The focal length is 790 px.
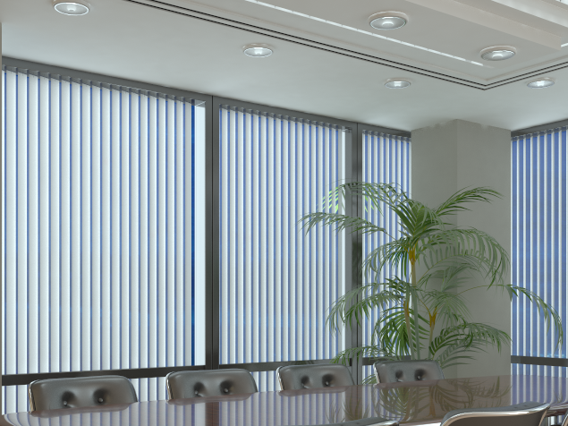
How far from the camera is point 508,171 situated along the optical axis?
315 inches

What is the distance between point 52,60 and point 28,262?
1.47m

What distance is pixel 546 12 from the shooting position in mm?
4807

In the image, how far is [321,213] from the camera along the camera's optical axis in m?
6.88

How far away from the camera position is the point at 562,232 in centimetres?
771

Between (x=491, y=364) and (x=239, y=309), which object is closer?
(x=239, y=309)

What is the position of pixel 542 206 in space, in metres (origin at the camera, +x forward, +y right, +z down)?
(7.92, 2.57, -0.06)

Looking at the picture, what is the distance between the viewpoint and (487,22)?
15.3 feet

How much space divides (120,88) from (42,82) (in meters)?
0.61

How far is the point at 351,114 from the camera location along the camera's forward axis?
742 centimetres

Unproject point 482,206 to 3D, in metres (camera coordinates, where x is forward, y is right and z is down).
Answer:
(7.72, 1.92, -0.06)

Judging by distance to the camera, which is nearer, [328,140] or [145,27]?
[145,27]

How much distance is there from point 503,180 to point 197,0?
167 inches

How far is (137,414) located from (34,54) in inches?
123

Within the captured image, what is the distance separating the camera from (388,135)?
8014 mm

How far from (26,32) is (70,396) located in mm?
2432

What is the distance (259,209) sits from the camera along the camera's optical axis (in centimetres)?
713

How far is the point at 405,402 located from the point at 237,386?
1.30 meters

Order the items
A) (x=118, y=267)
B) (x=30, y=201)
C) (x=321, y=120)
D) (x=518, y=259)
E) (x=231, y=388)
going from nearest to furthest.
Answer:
(x=231, y=388), (x=30, y=201), (x=118, y=267), (x=321, y=120), (x=518, y=259)

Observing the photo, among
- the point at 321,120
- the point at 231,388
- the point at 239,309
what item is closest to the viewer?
the point at 231,388

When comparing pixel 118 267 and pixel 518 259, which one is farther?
pixel 518 259

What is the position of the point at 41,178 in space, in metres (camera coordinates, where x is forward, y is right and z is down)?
(5.92, -1.80, -0.25)

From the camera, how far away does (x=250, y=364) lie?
675 centimetres
